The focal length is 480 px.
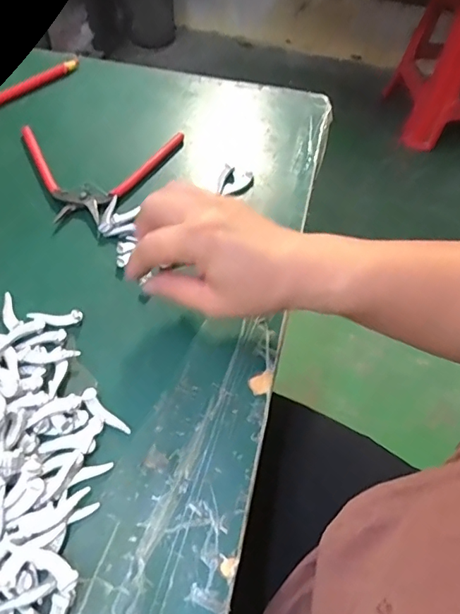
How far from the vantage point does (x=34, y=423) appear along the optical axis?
29.3cm

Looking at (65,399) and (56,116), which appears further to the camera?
(56,116)

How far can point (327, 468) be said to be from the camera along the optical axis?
448mm

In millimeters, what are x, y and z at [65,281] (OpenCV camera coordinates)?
(-126, -19, 366)

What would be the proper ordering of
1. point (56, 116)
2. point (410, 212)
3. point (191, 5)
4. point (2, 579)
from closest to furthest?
point (2, 579), point (56, 116), point (410, 212), point (191, 5)

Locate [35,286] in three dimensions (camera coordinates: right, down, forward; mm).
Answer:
(-147, -15, 362)

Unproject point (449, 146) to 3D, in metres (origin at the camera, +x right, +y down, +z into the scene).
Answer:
(0.755, -0.553, 1.650)

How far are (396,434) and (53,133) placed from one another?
0.933 metres

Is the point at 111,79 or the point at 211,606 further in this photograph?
the point at 111,79

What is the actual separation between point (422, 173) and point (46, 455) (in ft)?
5.351

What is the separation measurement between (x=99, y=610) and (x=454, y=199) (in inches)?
63.69

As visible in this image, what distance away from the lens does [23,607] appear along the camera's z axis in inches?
9.49

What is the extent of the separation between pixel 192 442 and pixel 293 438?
0.188 m

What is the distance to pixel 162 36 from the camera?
1.938m

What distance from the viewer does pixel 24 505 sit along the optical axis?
265mm

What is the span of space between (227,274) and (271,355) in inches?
3.26

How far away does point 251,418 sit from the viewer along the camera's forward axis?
0.310 m

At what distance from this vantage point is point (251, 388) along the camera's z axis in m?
0.323

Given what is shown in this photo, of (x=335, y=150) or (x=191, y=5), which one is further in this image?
(x=191, y=5)

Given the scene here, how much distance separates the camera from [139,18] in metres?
1.877

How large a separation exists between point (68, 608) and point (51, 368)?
0.457ft

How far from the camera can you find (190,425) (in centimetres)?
30.6

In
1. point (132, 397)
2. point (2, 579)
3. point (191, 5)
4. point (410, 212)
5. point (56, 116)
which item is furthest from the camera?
point (191, 5)
